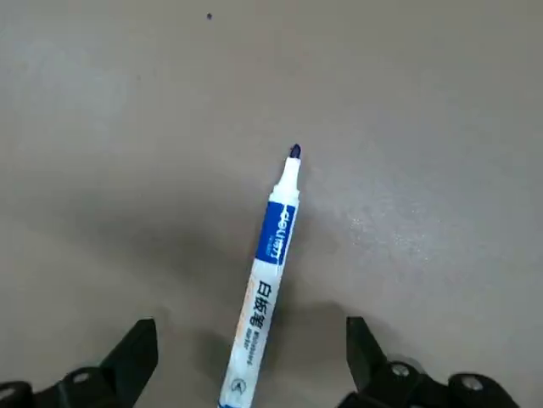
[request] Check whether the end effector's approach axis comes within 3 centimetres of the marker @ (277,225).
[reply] no
